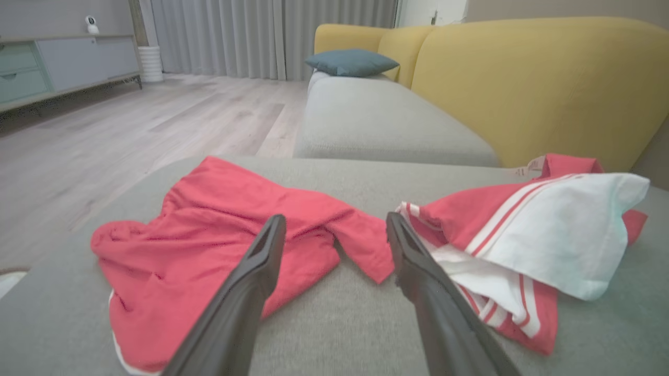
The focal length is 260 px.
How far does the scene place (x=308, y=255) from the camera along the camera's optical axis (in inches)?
9.24

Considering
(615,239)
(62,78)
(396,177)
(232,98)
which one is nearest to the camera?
(615,239)

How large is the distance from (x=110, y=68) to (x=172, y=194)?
266.5 centimetres

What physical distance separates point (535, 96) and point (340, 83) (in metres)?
0.854

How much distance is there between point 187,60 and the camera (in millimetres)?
3306

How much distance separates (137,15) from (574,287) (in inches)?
146.18

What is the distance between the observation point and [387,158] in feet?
2.182

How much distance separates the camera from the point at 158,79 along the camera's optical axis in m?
2.762

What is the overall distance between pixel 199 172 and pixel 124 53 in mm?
2835

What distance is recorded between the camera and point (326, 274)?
0.240 metres

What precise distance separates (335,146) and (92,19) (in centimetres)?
300.3

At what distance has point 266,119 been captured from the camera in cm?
188.6

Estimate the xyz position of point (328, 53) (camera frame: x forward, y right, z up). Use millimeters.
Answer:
(1736, -41, 1005)

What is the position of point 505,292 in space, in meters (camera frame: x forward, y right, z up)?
(0.211, 0.144, -0.079)

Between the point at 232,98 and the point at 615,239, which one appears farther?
the point at 232,98

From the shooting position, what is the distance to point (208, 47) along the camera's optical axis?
3232 mm

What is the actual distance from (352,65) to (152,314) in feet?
5.466

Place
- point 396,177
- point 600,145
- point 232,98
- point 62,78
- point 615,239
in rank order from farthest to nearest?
point 232,98 > point 62,78 > point 600,145 > point 396,177 > point 615,239

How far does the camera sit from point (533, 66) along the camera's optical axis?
0.638 m

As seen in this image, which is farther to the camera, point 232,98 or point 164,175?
point 232,98

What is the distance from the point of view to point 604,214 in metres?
0.215

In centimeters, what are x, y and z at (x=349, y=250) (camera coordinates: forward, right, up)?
(24.2, 1.5, -4.8)

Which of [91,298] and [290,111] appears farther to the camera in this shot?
[290,111]
